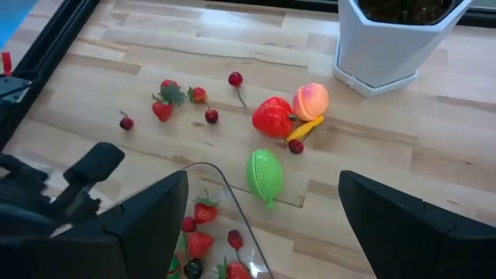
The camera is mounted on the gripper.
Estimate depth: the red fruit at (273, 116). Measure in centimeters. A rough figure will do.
36 cm.
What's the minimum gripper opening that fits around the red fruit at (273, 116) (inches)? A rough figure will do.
2 in.
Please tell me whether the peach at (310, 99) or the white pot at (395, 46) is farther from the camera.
The peach.
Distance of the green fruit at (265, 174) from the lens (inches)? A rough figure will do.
13 in.
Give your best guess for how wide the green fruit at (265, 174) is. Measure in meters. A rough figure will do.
0.05 m.
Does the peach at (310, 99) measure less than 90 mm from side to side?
Yes.
